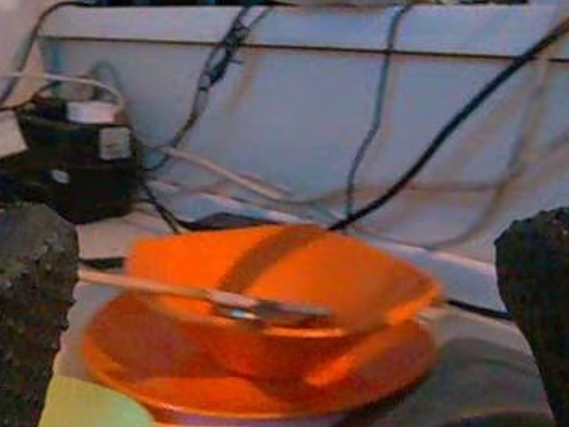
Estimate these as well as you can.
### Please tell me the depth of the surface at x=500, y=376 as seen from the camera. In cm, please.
~40.6 cm.

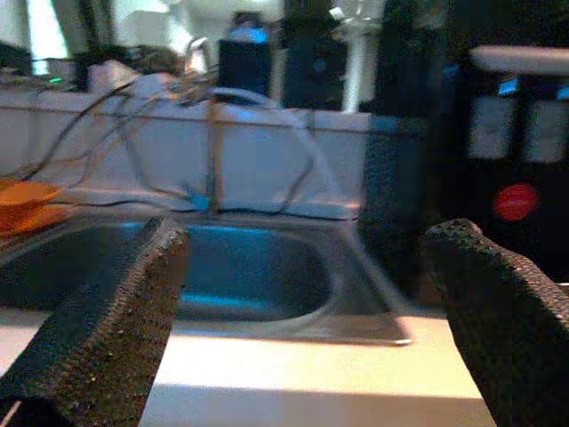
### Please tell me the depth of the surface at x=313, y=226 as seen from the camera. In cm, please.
~69.3 cm.

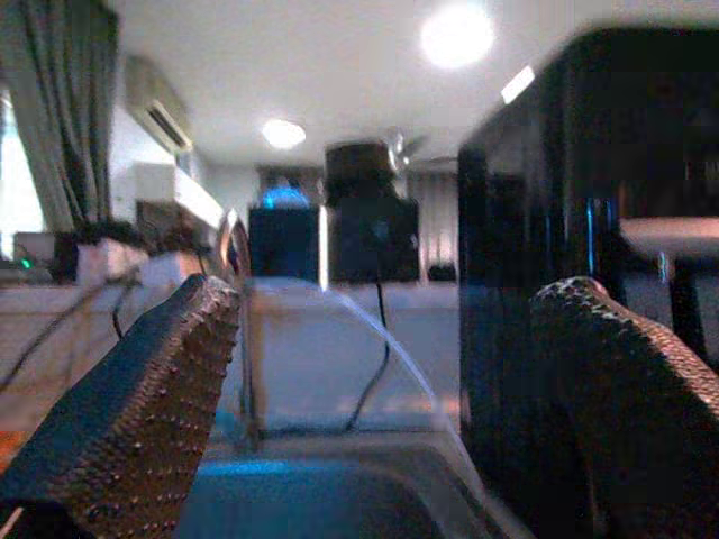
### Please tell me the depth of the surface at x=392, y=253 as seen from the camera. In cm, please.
~72.6 cm.

